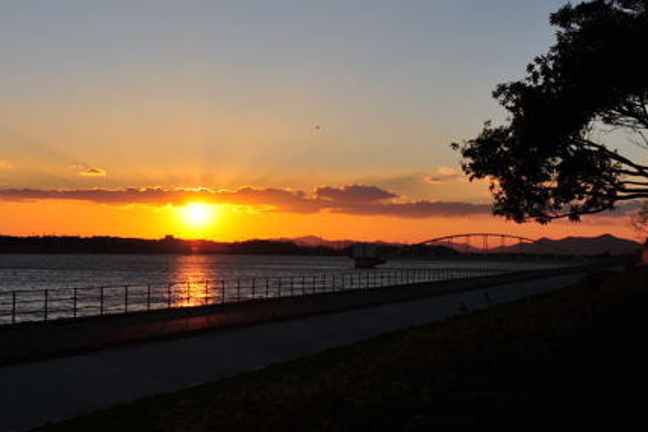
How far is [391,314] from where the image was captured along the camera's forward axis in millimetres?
43494

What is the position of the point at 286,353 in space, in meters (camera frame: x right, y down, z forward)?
(-1.15, 4.47, 29.73)

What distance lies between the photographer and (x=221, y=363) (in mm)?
26390

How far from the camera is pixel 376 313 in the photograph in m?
43.4

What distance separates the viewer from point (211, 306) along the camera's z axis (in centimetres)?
4364

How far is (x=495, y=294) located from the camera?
66.3 meters

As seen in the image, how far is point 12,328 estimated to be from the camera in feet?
103

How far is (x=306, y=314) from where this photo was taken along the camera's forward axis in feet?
130

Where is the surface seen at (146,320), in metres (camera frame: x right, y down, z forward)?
(-6.52, 3.89, 34.60)

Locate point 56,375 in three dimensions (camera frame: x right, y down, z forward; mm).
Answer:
(-6105, 3679, 21714)

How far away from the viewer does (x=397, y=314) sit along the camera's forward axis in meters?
43.9

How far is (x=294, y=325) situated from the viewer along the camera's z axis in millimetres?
35303
